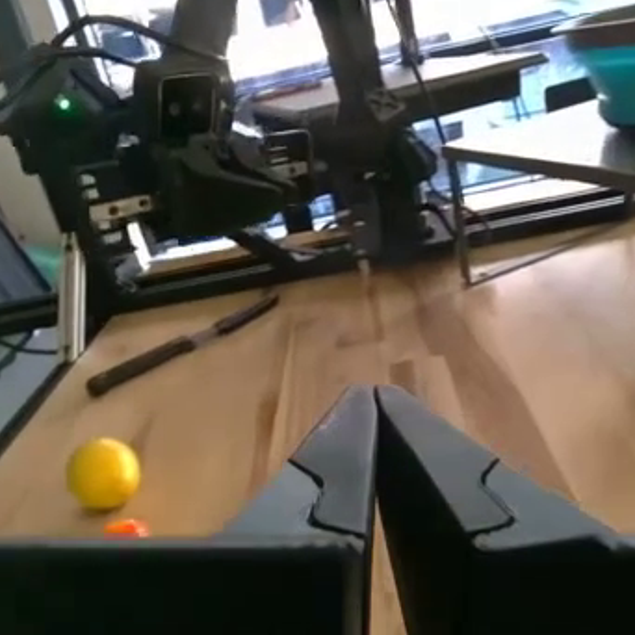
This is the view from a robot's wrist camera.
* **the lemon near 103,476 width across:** 4.4 centimeters
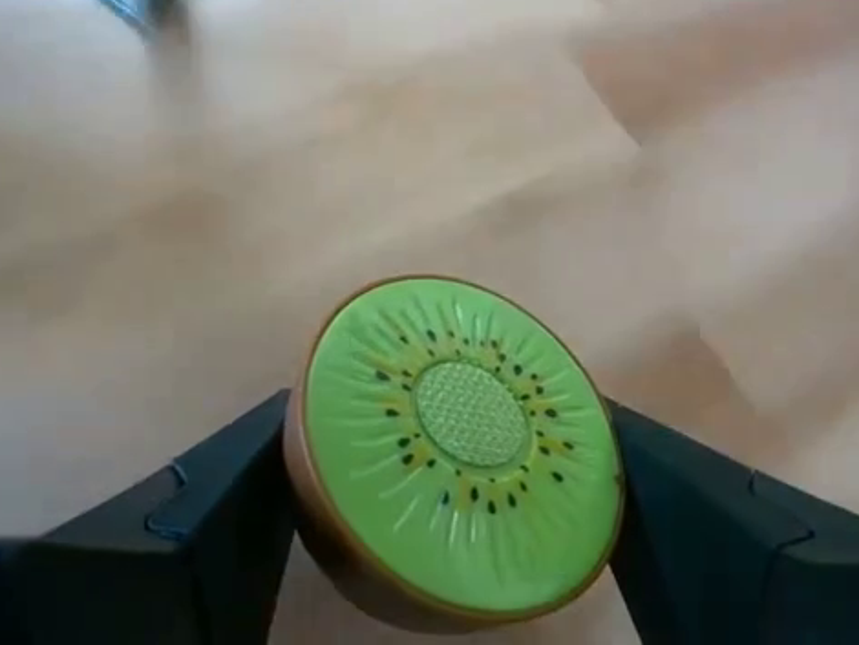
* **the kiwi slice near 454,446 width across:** 4.6 centimeters
